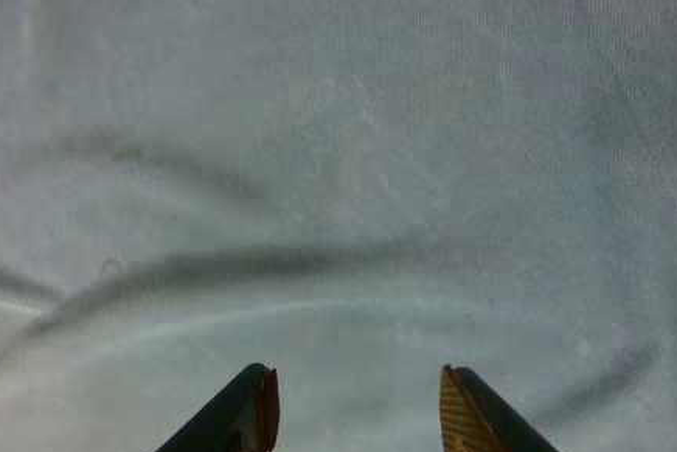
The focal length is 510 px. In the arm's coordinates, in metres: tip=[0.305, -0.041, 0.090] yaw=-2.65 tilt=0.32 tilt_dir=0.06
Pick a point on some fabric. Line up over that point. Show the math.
Fabric: pixel (354, 156)
Going straight down, the gripper lands at: (439, 220)
Gap right in the image ≈ -0.032 m
Gap up in the image ≈ 0.022 m
Image right, in the arm's axes = (cos(yaw), sin(yaw)) = (cos(-2.65), sin(-2.65)) = (-0.882, -0.472)
Image up, in the arm's axes = (-sin(yaw), cos(yaw)) = (0.472, -0.882)
Move = gap right × image right + gap up × image up = -0.032 × (-0.882, -0.472) + 0.022 × (0.472, -0.882) = (0.039, -0.004) m
New position = tip + move = (0.305, -0.041) + (0.039, -0.004) = (0.344, -0.045) m
Distance to move = √(0.039² + (-0.004)²) = 0.039 m
Lined up before moving (within 0.02 m)? 0.039 ≥ 0.02, so no
